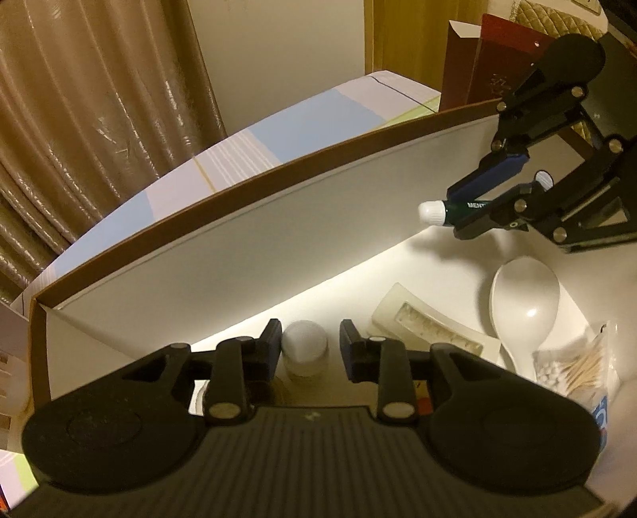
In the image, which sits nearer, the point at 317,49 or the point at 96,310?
the point at 96,310

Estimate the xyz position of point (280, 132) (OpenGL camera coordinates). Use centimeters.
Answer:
(-3.9, 14.5, -33.5)

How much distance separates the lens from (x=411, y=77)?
0.487 m

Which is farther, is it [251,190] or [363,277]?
[363,277]

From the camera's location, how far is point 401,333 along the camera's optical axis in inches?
6.60

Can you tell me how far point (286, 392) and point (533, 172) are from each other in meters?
0.246

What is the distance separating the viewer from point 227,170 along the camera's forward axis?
30.5cm

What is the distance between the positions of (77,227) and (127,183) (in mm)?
294

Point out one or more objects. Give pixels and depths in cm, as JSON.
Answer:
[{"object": "white spoon", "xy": [526, 299], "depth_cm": 16.8}, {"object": "small white-capped jar", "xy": [305, 353], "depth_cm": 13.9}]

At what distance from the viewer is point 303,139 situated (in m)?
0.324

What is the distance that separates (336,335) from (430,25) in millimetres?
591

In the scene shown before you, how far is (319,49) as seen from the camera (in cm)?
47.2

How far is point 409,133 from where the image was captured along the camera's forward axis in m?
0.138

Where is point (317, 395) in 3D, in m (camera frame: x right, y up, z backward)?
(0.003, -0.091, -0.175)

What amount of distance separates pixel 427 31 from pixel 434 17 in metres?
0.040

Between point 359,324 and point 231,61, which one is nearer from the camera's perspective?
point 359,324

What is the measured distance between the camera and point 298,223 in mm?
152

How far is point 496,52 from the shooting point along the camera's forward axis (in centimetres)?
15.8
